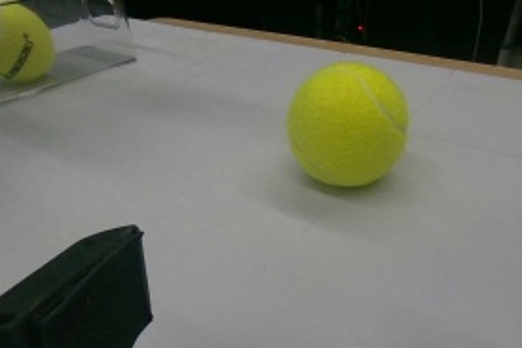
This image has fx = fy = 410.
Operator: From where this photo was taken, how far away is the tennis ball at <348, 111> (centimeters)? Round it. Just the number.
Robot: 20
Operator: Set the gripper width for the tennis ball at <348, 111>: how wide is it (centimeters)? Round it. Just the number.
Robot: 6
